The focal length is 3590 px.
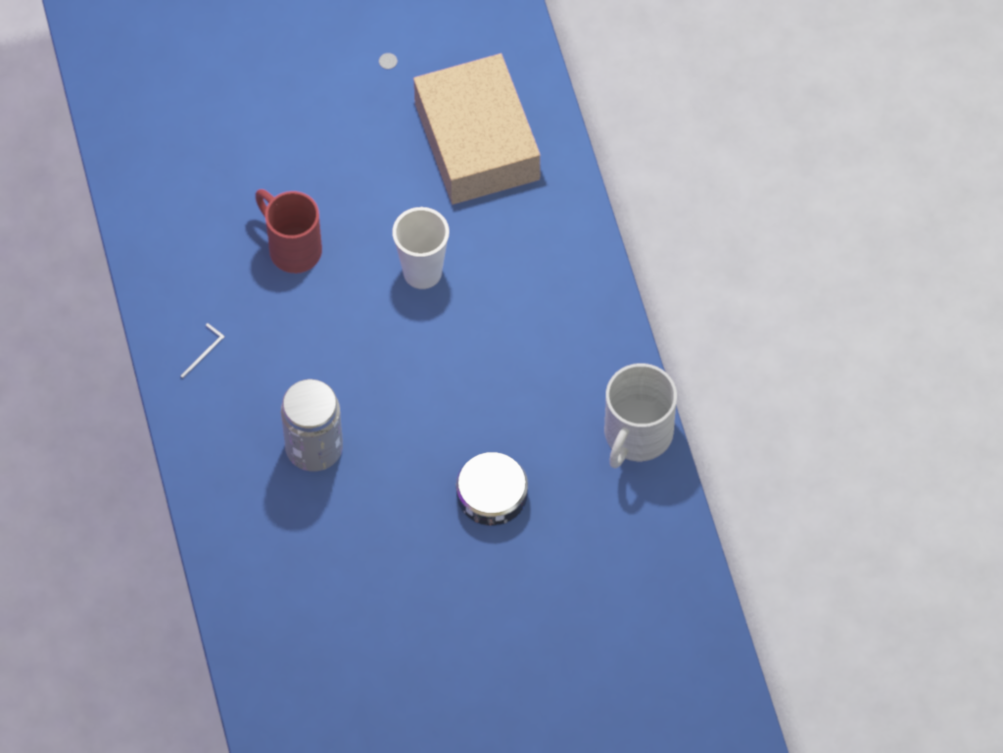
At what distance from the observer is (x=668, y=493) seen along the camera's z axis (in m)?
4.294

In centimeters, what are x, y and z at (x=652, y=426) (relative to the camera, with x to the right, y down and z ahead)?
(17.8, 5.9, 423.6)

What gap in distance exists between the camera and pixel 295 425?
4.206m

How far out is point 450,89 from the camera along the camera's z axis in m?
4.479

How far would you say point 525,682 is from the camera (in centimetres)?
418.3

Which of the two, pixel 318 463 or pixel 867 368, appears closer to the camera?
pixel 318 463

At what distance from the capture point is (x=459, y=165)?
4.429 meters

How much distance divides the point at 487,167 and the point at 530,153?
5.7cm

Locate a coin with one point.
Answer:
[388,61]

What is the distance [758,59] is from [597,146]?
0.934 ft

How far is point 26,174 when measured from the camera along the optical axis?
17.296 ft

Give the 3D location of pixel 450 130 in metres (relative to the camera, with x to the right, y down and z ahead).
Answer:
(-0.064, -0.304, 4.452)

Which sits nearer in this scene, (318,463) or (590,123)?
(318,463)

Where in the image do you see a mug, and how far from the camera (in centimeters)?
(292, 229), 445.4 centimeters

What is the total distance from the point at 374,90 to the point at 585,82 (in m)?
0.844

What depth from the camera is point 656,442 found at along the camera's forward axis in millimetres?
4279

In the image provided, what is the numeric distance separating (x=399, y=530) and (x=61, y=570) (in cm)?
86.7

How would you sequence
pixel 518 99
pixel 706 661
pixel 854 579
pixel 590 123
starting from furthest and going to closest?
pixel 590 123 > pixel 854 579 > pixel 518 99 > pixel 706 661

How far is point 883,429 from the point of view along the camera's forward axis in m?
5.079
